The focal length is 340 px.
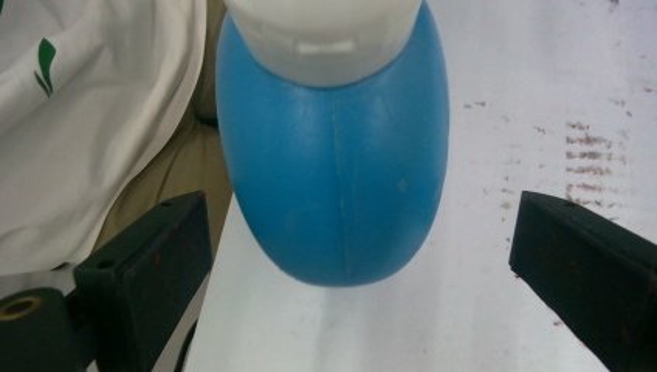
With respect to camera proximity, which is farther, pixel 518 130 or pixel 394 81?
pixel 518 130

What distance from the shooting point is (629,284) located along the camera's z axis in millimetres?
61

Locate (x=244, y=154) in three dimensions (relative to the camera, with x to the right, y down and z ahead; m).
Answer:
(-0.017, -0.006, 0.067)

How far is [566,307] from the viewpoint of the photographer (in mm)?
76

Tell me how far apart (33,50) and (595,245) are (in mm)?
367

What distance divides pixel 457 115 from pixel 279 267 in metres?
0.21

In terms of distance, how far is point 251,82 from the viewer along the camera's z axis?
6.1cm

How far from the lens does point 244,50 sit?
61 millimetres

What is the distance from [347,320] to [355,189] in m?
0.17

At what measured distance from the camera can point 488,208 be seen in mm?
225

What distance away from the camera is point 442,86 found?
70mm

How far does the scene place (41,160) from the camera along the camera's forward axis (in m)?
0.28

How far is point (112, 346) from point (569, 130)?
0.928 ft

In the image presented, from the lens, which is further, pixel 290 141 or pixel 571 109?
pixel 571 109

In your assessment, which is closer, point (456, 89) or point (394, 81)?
point (394, 81)

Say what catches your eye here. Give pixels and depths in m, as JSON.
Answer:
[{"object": "bottle", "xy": [333, 179], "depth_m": 0.062}]

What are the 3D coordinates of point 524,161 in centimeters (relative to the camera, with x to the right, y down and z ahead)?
(13.6, -1.6, 23.3)

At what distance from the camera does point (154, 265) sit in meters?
0.07
